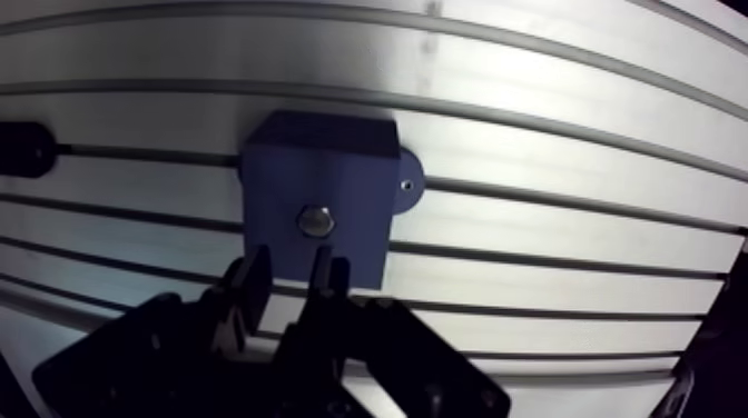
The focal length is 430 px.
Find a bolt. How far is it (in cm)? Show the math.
Position in the image: (315, 221)
Edge pixels: (297, 221), (334, 221)
Span in the image = 334 - 297 = 37 px
Real span ~ 1.8 cm
Depth = focal length * real span / span in the image = 430 * 1.8 / 37 = 20.9 cm
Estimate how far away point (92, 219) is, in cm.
29.3
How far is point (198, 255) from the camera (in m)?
0.305
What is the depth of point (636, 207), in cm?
28.1
